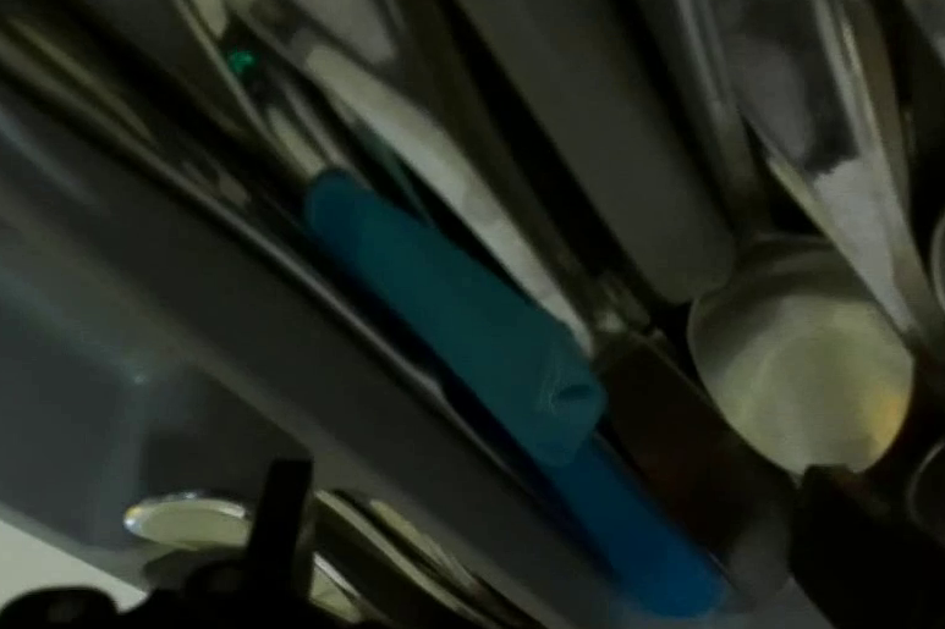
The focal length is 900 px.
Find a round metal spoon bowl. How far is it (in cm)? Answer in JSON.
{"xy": [795, 343], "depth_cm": 17.7}
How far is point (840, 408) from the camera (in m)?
0.185
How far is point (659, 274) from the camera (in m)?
0.132
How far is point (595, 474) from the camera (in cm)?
19.3
